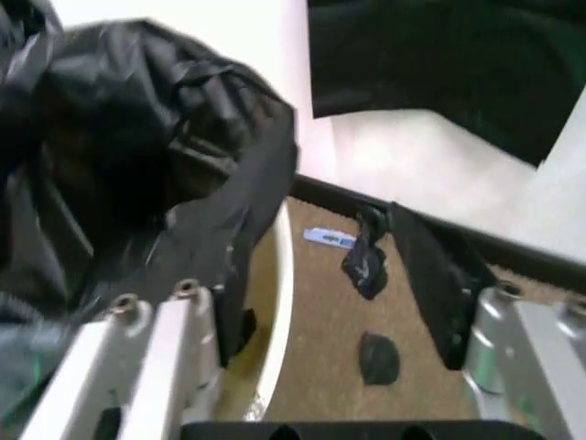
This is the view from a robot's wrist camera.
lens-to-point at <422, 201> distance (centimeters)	50
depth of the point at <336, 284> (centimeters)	52
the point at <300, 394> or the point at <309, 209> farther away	point at <309, 209>
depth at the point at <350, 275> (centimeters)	53
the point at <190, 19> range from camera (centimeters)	50
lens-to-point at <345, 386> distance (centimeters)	44
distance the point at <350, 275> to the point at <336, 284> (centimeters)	3
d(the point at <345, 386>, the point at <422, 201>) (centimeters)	26
